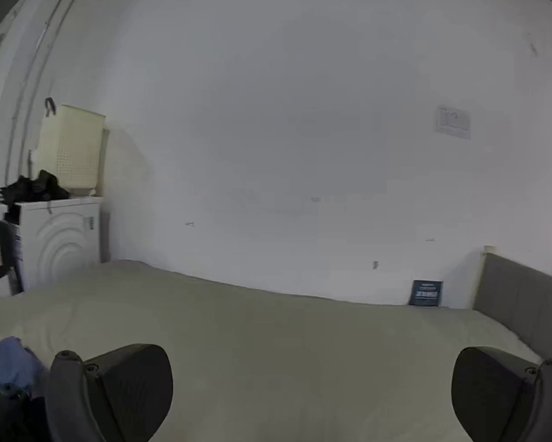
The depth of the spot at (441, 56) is 100.0 centimetres.
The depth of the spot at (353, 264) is 118.8 centimetres.
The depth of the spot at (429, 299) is 112.4 centimetres.
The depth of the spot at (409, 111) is 107.7 centimetres.
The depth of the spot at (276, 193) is 122.7 centimetres.
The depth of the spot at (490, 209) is 102.9 centimetres.
